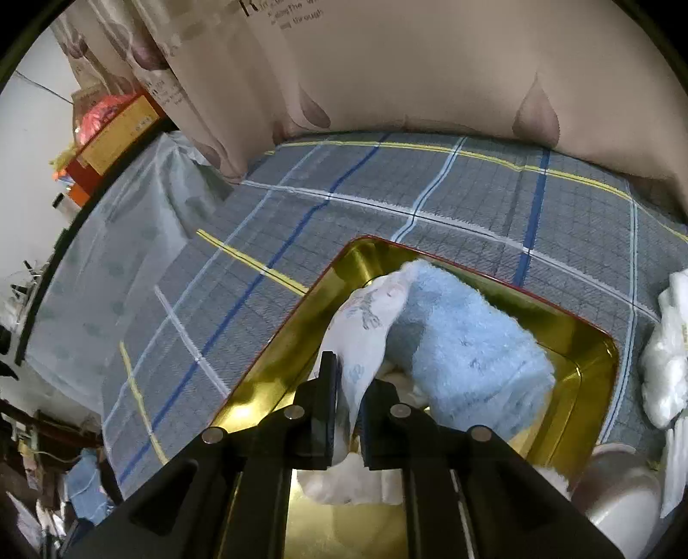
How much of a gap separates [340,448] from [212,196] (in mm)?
802

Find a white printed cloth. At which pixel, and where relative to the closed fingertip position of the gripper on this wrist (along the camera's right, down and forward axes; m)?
(365,336), offset (0.008, -0.018, -0.018)

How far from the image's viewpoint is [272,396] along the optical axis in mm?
161

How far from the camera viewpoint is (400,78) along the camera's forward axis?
0.691 feet

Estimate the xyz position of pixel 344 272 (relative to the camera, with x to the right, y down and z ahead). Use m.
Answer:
(0.001, -0.012, 0.169)

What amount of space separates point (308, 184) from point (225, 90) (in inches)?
10.01

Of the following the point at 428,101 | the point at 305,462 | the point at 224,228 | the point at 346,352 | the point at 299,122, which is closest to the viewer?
the point at 305,462

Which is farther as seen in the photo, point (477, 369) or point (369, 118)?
point (369, 118)

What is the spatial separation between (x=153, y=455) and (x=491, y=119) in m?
0.493

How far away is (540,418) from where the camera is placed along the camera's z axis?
0.108m

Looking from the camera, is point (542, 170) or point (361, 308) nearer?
point (361, 308)

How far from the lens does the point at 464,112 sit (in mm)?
211

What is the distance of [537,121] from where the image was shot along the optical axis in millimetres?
166

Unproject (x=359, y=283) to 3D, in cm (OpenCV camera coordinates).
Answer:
(1.1, -0.6, 17.9)

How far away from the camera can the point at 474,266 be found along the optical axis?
0.177 meters

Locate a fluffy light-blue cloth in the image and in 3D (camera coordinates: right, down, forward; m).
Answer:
(468, 345), at (0.064, 0.027, 0.122)

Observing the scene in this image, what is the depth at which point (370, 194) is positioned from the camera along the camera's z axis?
256 millimetres

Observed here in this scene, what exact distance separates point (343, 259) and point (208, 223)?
0.302 m

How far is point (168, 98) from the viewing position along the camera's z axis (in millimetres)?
309
